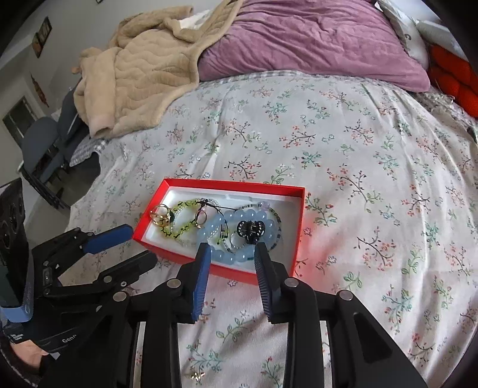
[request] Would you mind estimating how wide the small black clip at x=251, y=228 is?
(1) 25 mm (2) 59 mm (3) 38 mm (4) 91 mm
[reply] (1)
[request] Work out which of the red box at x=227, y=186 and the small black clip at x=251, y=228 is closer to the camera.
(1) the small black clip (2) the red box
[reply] (1)
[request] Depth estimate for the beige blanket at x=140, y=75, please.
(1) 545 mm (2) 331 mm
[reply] (1)
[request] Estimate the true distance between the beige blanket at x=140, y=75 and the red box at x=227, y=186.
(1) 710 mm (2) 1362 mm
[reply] (1)
